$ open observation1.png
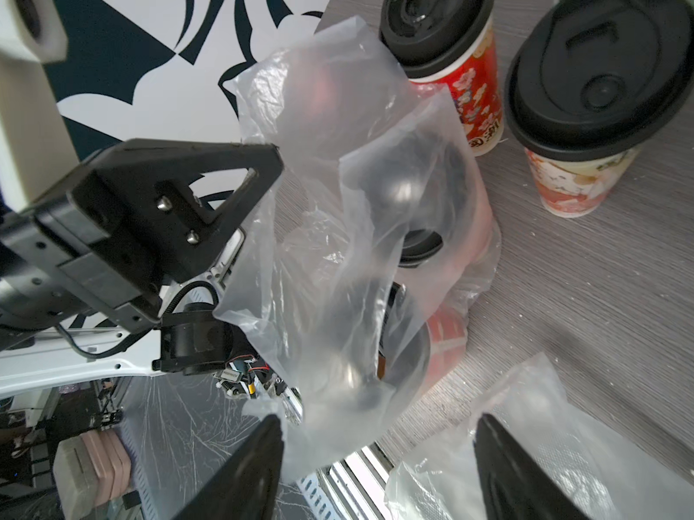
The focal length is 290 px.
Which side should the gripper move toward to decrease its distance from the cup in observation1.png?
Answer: Right.
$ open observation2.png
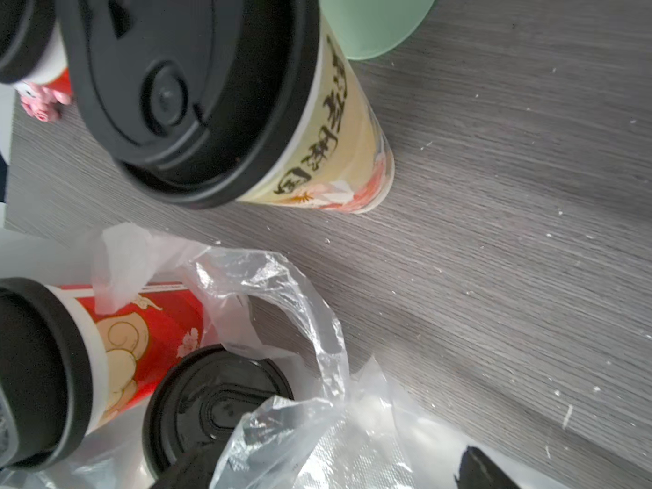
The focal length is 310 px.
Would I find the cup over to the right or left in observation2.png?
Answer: Left.
